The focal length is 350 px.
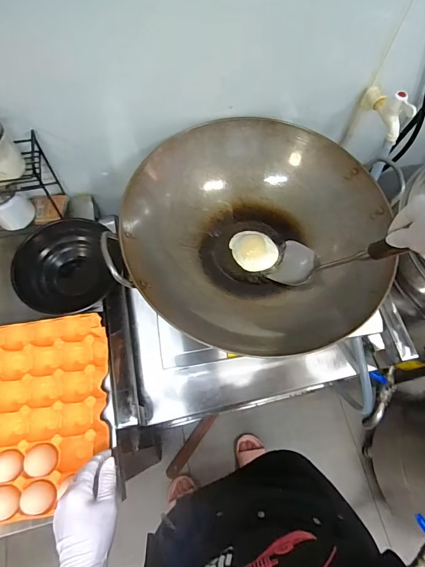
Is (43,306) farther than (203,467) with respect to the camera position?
No

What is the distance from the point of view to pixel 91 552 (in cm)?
40.7

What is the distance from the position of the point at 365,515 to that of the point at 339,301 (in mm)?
1052

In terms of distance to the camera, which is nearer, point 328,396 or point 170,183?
point 170,183

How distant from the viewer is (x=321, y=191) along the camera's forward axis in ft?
2.20

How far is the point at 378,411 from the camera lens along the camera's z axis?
990mm

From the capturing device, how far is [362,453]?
4.282 feet

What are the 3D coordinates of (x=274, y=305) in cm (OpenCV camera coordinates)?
(11.2, 3.7, 63.3)

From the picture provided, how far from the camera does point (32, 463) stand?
56.5 centimetres

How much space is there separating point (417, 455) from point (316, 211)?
791mm

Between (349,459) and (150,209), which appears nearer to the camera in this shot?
(150,209)

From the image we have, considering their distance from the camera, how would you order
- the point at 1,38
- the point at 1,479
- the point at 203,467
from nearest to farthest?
the point at 1,479 → the point at 1,38 → the point at 203,467

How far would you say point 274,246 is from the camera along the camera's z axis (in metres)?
0.71

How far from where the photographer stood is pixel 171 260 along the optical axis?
0.64 meters

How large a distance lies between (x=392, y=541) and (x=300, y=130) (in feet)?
4.34

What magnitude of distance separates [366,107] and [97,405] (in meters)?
0.77

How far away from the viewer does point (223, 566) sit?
0.33 m

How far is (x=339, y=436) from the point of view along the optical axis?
4.364 ft

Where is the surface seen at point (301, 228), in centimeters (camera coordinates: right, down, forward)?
(18.3, -11.4, 71.1)

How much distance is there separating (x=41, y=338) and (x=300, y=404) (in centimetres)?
100.6

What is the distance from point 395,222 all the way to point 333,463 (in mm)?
1154

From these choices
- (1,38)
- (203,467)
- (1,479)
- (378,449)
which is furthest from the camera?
(203,467)

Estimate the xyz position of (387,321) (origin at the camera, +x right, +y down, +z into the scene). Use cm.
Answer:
(37.2, 7.8, 74.5)
